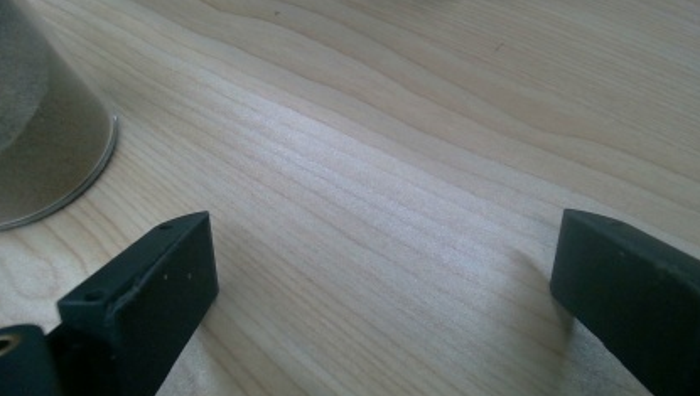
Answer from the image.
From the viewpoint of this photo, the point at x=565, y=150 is 14.2cm away.
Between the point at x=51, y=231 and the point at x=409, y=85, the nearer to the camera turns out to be the point at x=51, y=231.
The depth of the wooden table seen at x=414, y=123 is 14.9cm.
